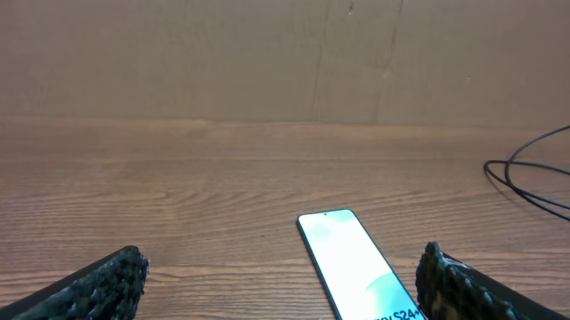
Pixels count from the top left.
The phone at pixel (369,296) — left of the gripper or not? nope
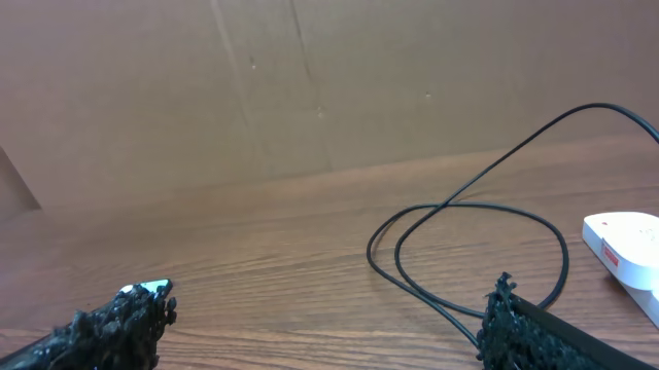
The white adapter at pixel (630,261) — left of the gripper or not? nope
